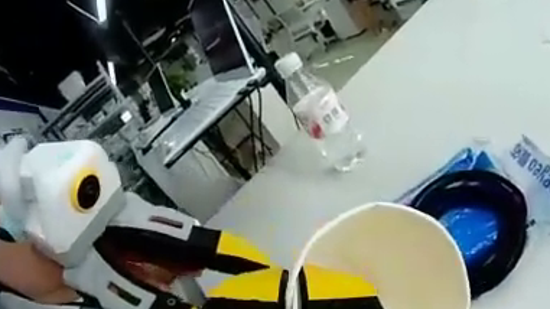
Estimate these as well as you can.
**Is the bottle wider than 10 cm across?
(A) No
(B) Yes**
(A)

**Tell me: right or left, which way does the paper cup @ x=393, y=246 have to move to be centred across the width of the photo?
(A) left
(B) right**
(A)

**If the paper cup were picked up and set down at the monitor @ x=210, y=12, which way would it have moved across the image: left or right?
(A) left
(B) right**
(A)

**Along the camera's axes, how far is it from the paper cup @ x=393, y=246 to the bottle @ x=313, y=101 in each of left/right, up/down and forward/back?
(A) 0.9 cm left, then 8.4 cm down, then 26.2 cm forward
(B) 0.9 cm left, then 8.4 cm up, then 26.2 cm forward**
(B)

